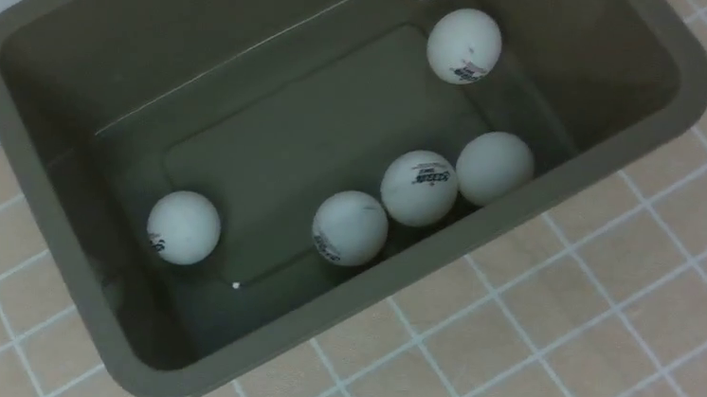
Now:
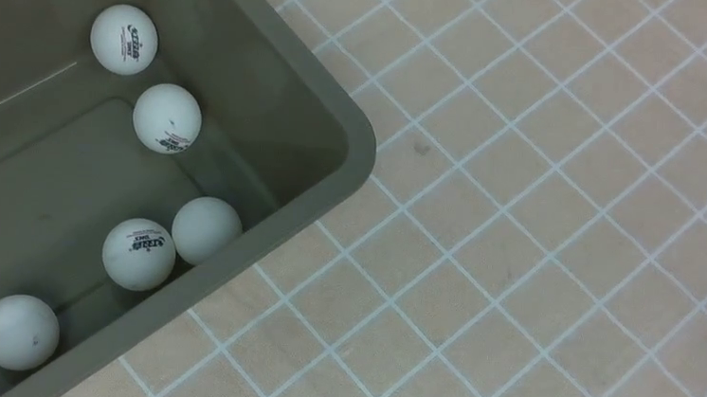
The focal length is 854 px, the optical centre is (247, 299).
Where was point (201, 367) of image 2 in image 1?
[470, 311]
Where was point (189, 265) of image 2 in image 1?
[473, 205]
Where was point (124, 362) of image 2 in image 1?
[391, 298]
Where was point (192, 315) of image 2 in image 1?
[468, 256]
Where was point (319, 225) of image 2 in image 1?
[622, 172]
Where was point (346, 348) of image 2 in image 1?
[634, 308]
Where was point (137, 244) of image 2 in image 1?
[421, 178]
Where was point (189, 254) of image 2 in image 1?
[472, 193]
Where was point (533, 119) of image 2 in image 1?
out of view
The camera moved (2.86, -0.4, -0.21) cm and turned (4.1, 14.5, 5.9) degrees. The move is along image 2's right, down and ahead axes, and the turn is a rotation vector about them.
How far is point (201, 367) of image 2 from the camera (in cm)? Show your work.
Match in image 1: (470, 311)
Lens distortion: small
Corrected for the turn = (470, 311) rotated by (-4.1, -14.5, -5.9) degrees = (253, 360)
Shift in x = 253 - 201 = 52 px
Pixels from centre = 253 - 247 = 6 px
Depth = (focal length * move right - pixels from centre * move ahead) / shift = (854 * 2.86 - 6 * (-0.21)) / 52 = (2442.44 - (-1.26)) / 52 = 2443.7 / 52 = 47.0 cm
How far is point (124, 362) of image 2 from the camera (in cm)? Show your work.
Match in image 1: (391, 298)
Lens distortion: small
Corrected for the turn = (391, 298) rotated by (-4.1, -14.5, -5.9) degrees = (176, 356)
Shift in x = 176 - 124 = 52 px
Pixels from centre = 176 - 247 = -71 px
Depth = (focal length * move right - pixels from centre * move ahead) / shift = (854 * 2.86 - (-71) * (-0.21)) / 52 = (2442.44 - 14.91) / 52 = 2427.53 / 52 = 46.7 cm
